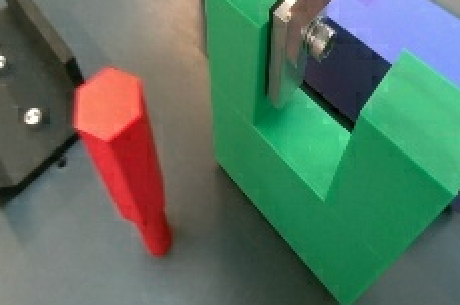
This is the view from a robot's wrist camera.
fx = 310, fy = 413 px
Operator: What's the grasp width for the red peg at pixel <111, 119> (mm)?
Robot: 20 mm.
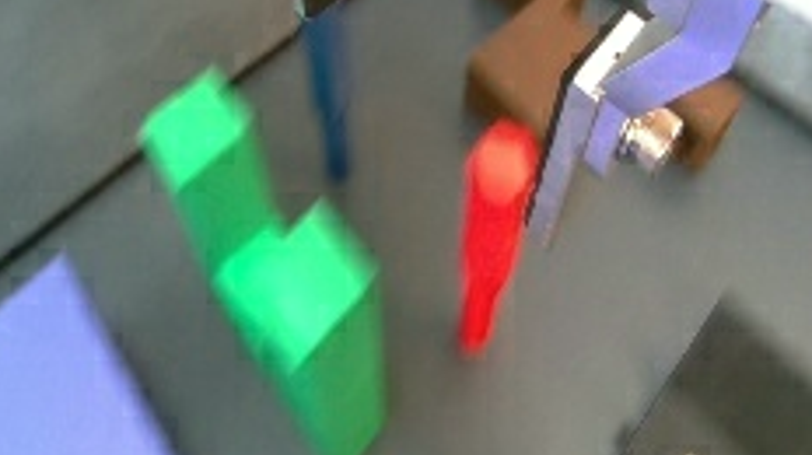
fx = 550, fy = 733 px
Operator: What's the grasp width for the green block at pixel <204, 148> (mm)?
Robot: 36 mm.
